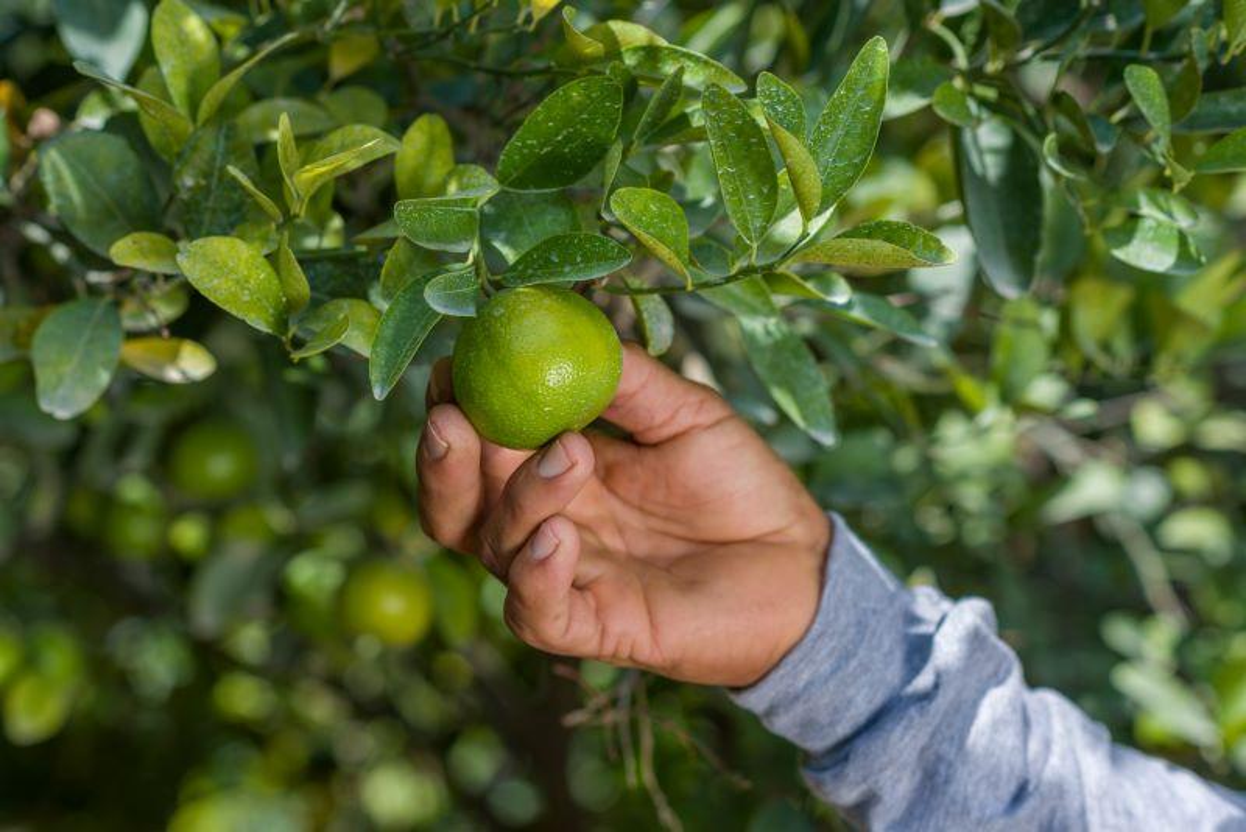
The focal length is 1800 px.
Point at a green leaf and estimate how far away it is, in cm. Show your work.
Location: (1002, 203)
Endpoints: (986, 120), (1017, 295)
Span in the image = sqrt((1017 - 986)^2 + (295 - 120)^2) = 178 px
Actual span ≈ 6.9 cm
Depth = focal length * actual span / span in the image = 1800 * 6.9 / 178 = 69.8 cm
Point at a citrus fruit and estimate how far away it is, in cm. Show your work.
Location: (535, 365)
Endpoints: (460, 405), (611, 326)
Span in the image = sqrt((611 - 460)^2 + (405 - 326)^2) = 170 px
Actual span ≈ 5.7 cm
Depth = focal length * actual span / span in the image = 1800 * 5.7 / 170 = 60.4 cm
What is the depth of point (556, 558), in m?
0.622
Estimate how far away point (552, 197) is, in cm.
61.9
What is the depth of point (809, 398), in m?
0.707
